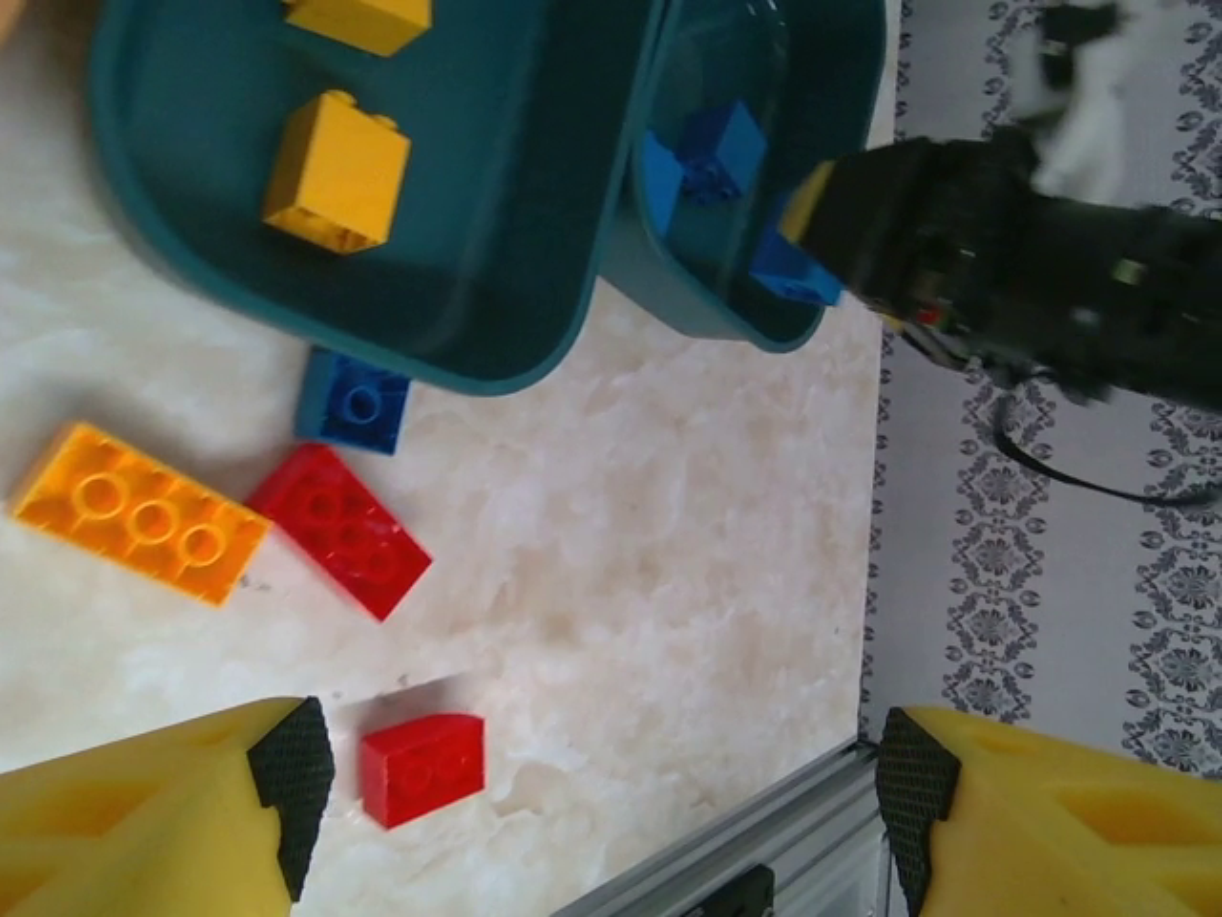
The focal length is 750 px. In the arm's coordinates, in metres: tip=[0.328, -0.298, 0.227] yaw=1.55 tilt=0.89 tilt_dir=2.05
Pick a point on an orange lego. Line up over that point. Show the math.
Orange lego: at (96, 491)
Going straight down, the gripper lands at: (140, 545)
Error right in the picture: about -0.010 m
Error up in the picture: about 0.017 m
Picture right, in the arm's axes = (cos(yaw), sin(yaw)) = (cos(1.55), sin(1.55)) = (0.021, 1.000)
Picture up, in the arm's axes = (-sin(yaw), cos(yaw)) = (-1.000, 0.021)
Move = error right * picture right + error up * picture up = -0.010 * (0.021, 1.000) + 0.017 * (-1.000, 0.021) = (-0.017, -0.010) m
New position = tip + move = (0.328, -0.298) + (-0.017, -0.010) = (0.311, -0.308) m
Distance to move = sqrt((-0.017)^2 + (-0.010)^2) = 0.01972 m
Lined up before the move (within 0.02 m)? 0.01972 < 0.02, so yes
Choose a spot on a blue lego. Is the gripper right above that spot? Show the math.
Blue lego: at (354, 402)
Going straight down, the gripper lands at: (140, 545)
Error right in the picture: about 0.072 m
Error up in the picture: about 0.043 m
Picture right, in the arm's axes = (cos(yaw), sin(yaw)) = (cos(1.55), sin(1.55)) = (0.021, 1.000)
Picture up, in the arm's axes = (-sin(yaw), cos(yaw)) = (-1.000, 0.021)
Move = error right * picture right + error up * picture up = 0.072 * (0.021, 1.000) + 0.043 * (-1.000, 0.021) = (-0.041, 0.073) m
New position = tip + move = (0.328, -0.298) + (-0.041, 0.073) = (0.287, -0.225) m
Distance to move = sqrt((-0.041)^2 + 0.073^2) = 0.084 m
Lined up (within 0.02 m)? 0.084 >= 0.02, so no
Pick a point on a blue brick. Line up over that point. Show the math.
Blue brick: at (663, 172)
Going straight down, the gripper lands at: (140, 545)
Error right in the picture: about 0.218 m
Error up in the picture: about 0.152 m
Picture right, in the arm's axes = (cos(yaw), sin(yaw)) = (cos(1.55), sin(1.55)) = (0.021, 1.000)
Picture up, in the arm's axes = (-sin(yaw), cos(yaw)) = (-1.000, 0.021)
Move = error right * picture right + error up * picture up = 0.218 * (0.021, 1.000) + 0.152 * (-1.000, 0.021) = (-0.147, 0.221) m
New position = tip + move = (0.328, -0.298) + (-0.147, 0.221) = (0.181, -0.077) m
Distance to move = sqrt((-0.147)^2 + 0.221^2) = 0.265 m
Lined up before the move (within 0.02 m)? 0.265 >= 0.02, so no
